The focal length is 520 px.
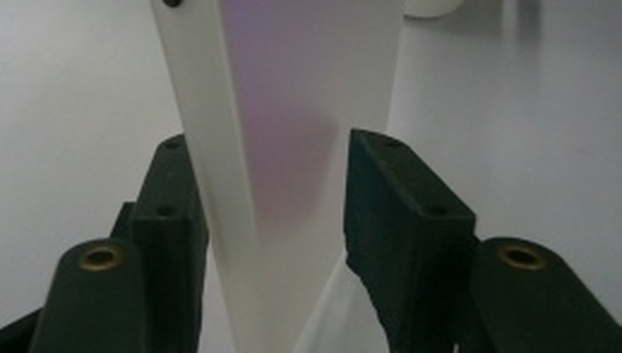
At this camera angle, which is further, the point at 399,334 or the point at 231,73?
the point at 399,334

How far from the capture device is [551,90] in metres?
0.237

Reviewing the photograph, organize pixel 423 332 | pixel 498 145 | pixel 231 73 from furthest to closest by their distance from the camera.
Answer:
pixel 498 145 > pixel 423 332 > pixel 231 73

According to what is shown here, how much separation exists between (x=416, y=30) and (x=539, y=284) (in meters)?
0.208

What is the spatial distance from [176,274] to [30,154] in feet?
0.521

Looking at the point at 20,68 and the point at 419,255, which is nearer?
the point at 419,255

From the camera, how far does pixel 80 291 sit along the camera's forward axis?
0.194 ft

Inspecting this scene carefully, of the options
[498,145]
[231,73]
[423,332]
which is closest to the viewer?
[231,73]

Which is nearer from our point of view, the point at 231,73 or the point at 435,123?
the point at 231,73

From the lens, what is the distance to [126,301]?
0.059 metres

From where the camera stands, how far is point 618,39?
0.262 m

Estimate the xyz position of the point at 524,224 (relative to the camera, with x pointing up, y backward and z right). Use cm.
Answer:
(-1.6, -19.4, 7.3)

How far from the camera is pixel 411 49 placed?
0.250 meters

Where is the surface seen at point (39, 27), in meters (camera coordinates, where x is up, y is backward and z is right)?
(0.077, -0.250, -0.141)

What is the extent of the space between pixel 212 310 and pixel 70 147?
9.4 centimetres

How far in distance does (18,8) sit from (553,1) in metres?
0.283

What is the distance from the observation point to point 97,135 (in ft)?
0.679

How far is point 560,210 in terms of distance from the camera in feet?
0.651

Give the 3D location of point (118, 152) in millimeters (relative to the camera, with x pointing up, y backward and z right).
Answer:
(9, -202, -78)

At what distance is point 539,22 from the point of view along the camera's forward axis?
26.7 cm

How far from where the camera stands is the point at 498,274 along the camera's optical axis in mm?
70

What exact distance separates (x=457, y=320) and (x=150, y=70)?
195 millimetres
